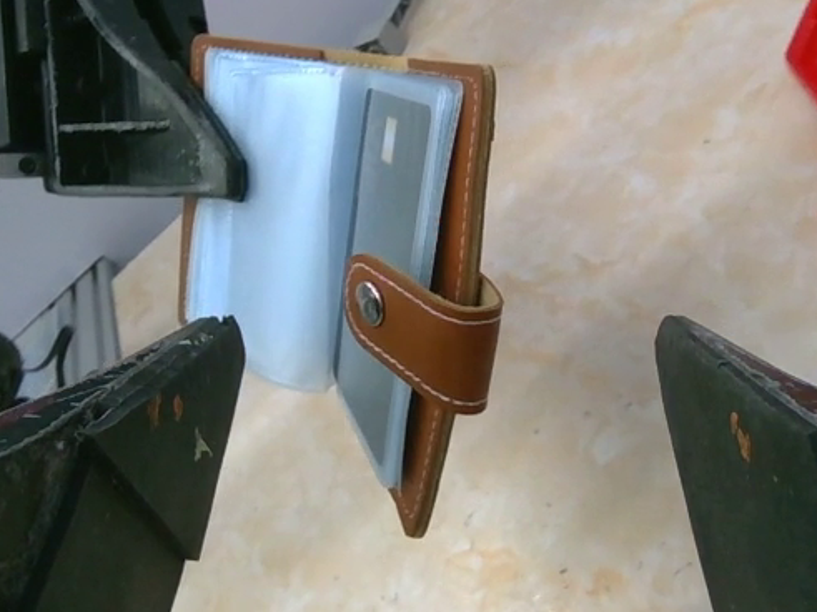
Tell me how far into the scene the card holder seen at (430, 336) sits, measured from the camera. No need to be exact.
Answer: It's about 136 mm away.
